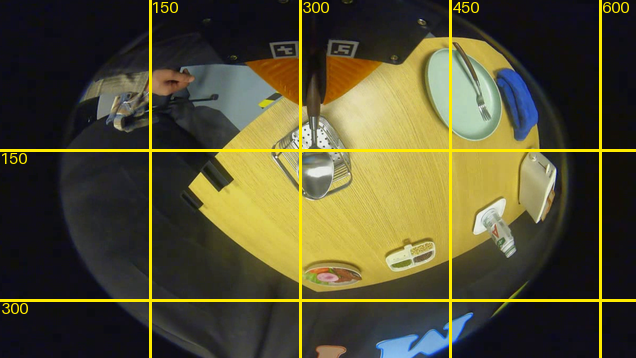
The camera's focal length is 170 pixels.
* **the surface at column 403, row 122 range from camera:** 10 in
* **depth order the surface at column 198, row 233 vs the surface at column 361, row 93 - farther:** the surface at column 198, row 233
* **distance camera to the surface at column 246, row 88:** 39 in
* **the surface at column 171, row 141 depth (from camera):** 33 in
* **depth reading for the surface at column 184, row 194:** 15 in
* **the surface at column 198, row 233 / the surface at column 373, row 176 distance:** 29 in
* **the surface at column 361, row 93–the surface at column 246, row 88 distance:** 44 in
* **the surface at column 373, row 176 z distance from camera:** 12 in
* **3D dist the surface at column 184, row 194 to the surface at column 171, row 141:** 33 in
